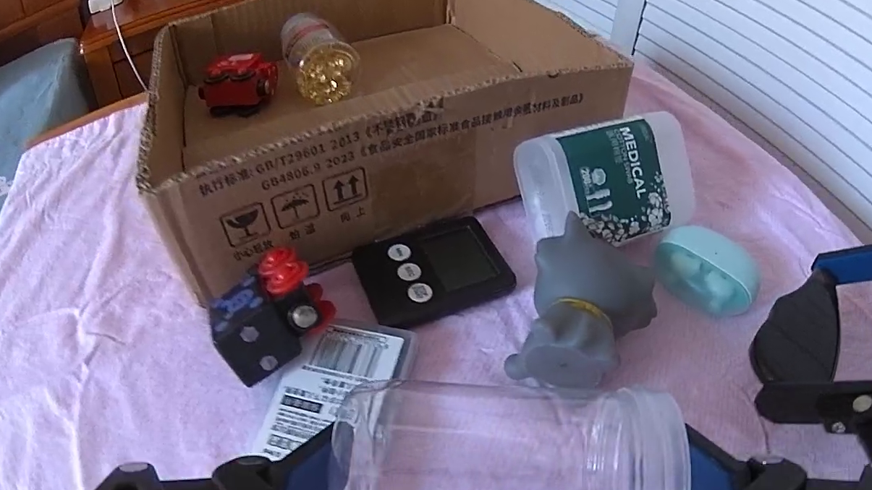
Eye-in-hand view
> In a photo editor, should I drag the black timer left or right to bring it horizontally closer to the black-and-red cube toy @ x=262, y=320?
Left
> If the arm must grab whichever item is horizontally nearer the left edge of the image, which does it take, the black timer or the red toy @ x=237, y=82?
The red toy
> Advising a photographer using on-camera flash on two matching objects: which risks being underexposed, the red toy @ x=237, y=82 or the black-and-red cube toy @ x=262, y=320?
The red toy
